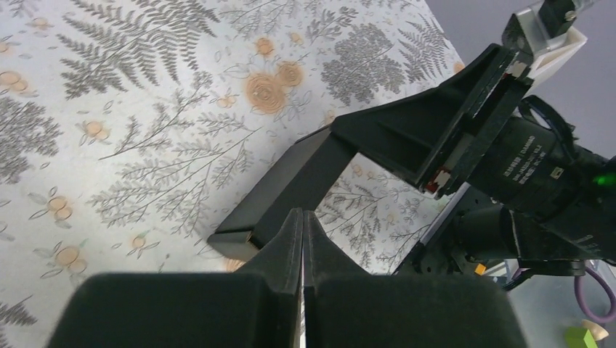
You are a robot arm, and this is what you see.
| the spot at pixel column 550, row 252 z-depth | 0.280 meters. |
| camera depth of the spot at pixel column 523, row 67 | 0.186 meters. |
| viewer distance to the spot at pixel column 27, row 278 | 0.196 meters. |
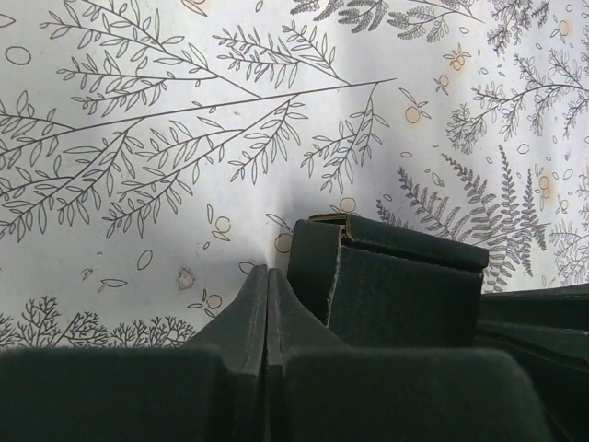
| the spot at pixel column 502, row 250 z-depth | 0.219 meters. |
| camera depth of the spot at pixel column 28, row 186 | 0.116 meters. |
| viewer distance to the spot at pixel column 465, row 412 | 0.031 meters. |
